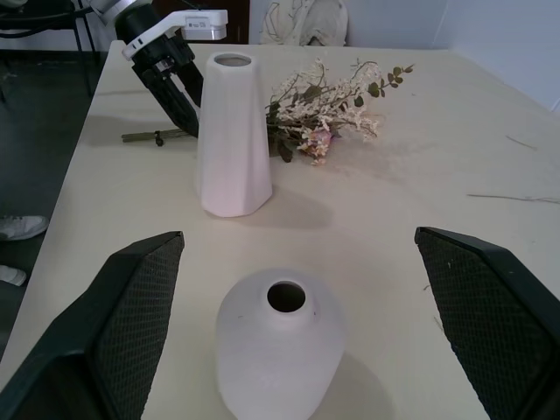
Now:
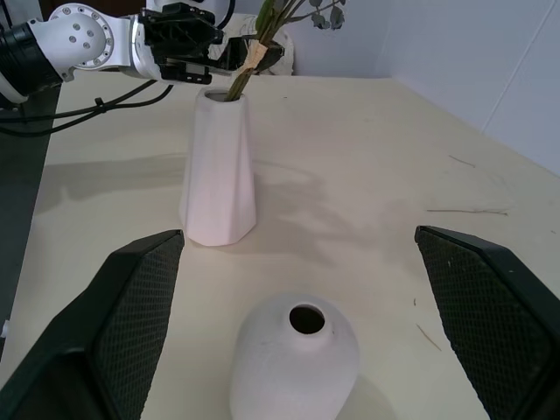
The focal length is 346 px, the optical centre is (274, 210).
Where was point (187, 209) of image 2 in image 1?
[202, 179]
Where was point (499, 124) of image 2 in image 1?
out of view
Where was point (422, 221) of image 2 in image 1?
[459, 206]
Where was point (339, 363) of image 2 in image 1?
[315, 346]
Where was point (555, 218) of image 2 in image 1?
out of view
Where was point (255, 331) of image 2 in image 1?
[232, 303]
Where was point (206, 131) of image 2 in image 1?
[218, 98]
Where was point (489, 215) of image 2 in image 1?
[543, 204]
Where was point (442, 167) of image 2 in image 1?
[494, 148]
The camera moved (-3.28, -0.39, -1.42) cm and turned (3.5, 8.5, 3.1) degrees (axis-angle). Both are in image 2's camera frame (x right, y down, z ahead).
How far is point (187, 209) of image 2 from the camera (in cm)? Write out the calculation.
In image 1: (202, 179)
Lens distortion: small
Corrected for the turn = (202, 179) rotated by (-3.5, -8.5, -3.1) degrees = (146, 205)
Shift in x = 146 − 187 = -41 px
Pixels from centre = 146 − 274 = -128 px
Depth = (focal length × move right − pixels from centre × move ahead) / shift = (346 × (-3.28) − (-128) × (-1.42)) / (-41) = (-1134.88 − 181.76) / (-41) = -1316.64 / (-41) = 32.1 cm
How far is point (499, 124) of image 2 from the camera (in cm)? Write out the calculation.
In image 1: out of view, so can't triangulate
Depth ≈ 66.1 cm
